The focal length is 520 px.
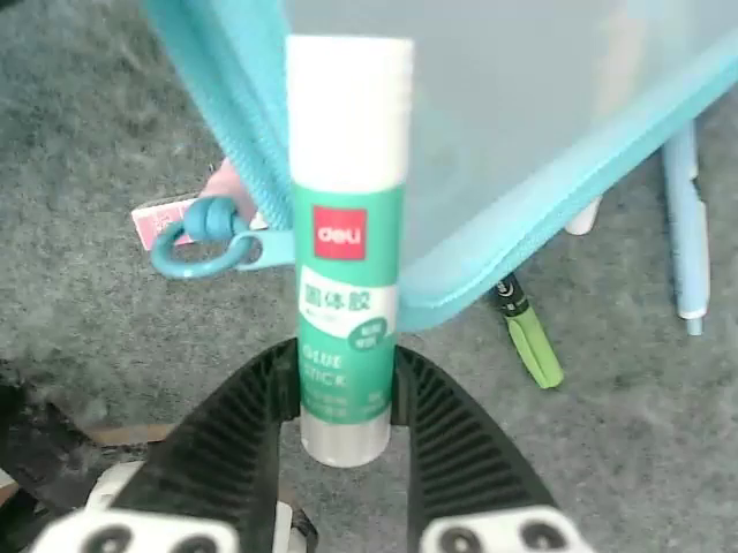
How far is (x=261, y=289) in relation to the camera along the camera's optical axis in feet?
0.705

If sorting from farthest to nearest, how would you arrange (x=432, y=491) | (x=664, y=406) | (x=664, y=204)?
(x=664, y=406)
(x=664, y=204)
(x=432, y=491)

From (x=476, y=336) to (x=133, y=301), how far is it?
0.474 ft

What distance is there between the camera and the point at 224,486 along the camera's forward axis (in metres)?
0.084

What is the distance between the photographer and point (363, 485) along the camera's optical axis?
0.243 m

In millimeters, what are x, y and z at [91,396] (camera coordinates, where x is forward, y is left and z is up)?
(225, 124, -52)

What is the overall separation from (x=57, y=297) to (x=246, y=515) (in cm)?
17.3

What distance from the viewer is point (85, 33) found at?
0.183 m

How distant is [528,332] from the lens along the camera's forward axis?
0.222 m

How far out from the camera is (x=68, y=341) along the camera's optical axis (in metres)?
0.216

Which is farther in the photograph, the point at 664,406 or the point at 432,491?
the point at 664,406

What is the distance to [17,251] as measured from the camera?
0.204 meters

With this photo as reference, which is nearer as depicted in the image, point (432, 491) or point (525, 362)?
point (432, 491)

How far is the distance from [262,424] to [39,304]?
0.161 meters

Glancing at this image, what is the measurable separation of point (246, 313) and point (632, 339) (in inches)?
6.66

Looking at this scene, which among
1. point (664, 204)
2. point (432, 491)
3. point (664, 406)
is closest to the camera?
point (432, 491)

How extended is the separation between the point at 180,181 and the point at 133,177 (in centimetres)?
1.7

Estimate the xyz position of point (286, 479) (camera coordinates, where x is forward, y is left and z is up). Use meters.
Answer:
(0.240, 0.043, -0.093)

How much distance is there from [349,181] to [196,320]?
15.1 centimetres

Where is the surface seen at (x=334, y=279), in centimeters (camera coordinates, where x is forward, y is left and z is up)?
(9.9, 0.9, 0.0)

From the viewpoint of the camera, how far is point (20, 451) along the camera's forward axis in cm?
21.7

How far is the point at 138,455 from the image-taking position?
233 mm

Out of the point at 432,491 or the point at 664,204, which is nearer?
the point at 432,491
